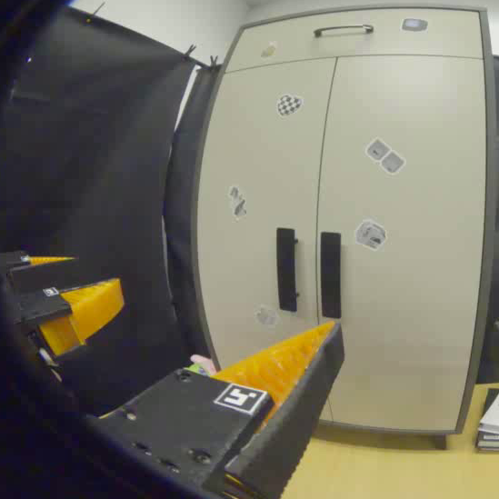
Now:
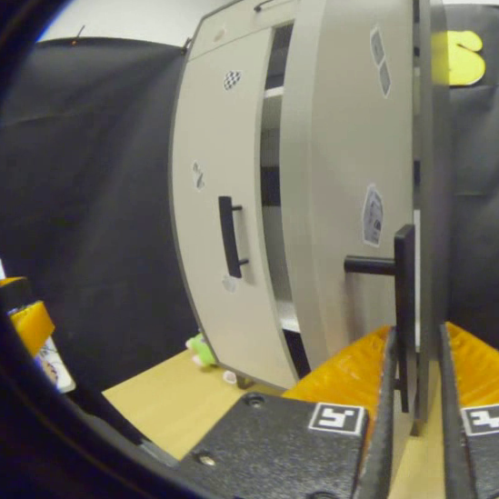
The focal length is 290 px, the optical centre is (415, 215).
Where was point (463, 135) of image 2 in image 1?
hidden
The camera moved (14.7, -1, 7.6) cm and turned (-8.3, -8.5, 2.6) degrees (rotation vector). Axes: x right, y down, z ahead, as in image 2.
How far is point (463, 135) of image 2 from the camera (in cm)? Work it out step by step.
Match in image 1: hidden, so can't triangulate
Depth by eye ≈ 79.4 cm
